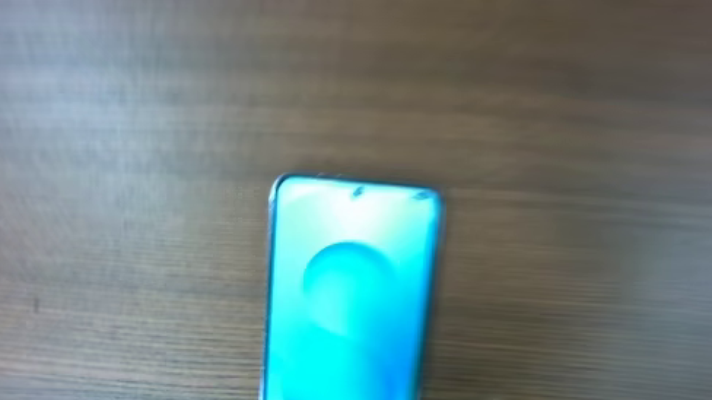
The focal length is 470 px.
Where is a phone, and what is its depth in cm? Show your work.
Pixel: (355, 228)
Edges: (268, 327), (423, 340)
Apparent size = sqrt((423 - 268)^2 + (340 - 327)^2) = 156 px
Real size ≈ 6.9 cm
Distance = focal length * real size / apparent size = 470 * 6.9 / 156 = 20.8 cm
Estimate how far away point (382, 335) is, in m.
0.21
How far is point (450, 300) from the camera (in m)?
0.21
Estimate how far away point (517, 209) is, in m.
0.21
